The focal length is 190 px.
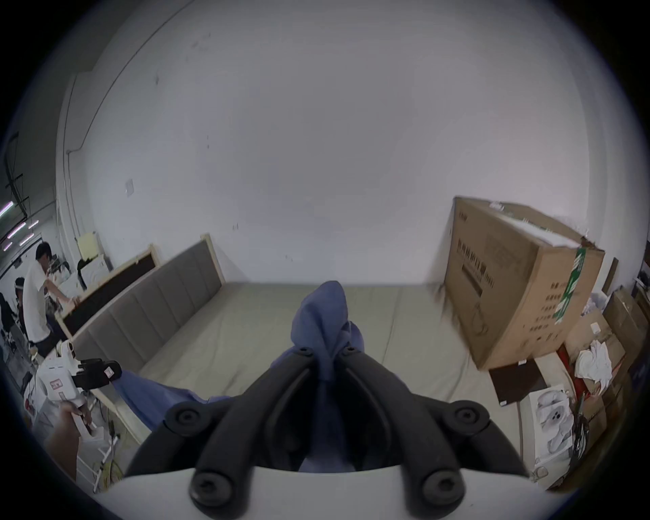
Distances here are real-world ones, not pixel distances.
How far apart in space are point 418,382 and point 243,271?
122.8cm

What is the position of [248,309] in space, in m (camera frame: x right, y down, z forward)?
(-0.432, 0.280, 1.017)

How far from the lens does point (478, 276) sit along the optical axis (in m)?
0.61

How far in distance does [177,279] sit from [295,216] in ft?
2.60

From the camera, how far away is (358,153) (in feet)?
2.68

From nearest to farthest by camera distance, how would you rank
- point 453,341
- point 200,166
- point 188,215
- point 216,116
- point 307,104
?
point 453,341 < point 307,104 < point 216,116 < point 200,166 < point 188,215

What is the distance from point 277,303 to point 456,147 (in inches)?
49.20

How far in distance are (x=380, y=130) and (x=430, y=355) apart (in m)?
1.00

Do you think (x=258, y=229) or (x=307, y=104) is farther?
(x=258, y=229)

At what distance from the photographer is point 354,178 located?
0.88m

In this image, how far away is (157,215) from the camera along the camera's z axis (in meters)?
1.25

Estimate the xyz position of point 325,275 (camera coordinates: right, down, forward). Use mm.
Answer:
(1, 93, 1159)

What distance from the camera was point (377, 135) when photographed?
0.76 meters

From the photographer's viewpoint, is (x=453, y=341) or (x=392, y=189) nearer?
(x=453, y=341)

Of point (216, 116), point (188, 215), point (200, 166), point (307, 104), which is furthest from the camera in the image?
point (188, 215)

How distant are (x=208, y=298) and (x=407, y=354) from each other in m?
1.22

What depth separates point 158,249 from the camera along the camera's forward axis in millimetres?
1430

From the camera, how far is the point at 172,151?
970 millimetres

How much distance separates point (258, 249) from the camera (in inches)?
46.45

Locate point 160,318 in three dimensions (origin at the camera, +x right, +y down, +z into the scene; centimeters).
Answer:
(-88.8, 31.3, 76.1)

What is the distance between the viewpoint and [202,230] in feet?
3.98

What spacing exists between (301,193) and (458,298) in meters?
0.97

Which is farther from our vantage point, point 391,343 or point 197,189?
point 197,189
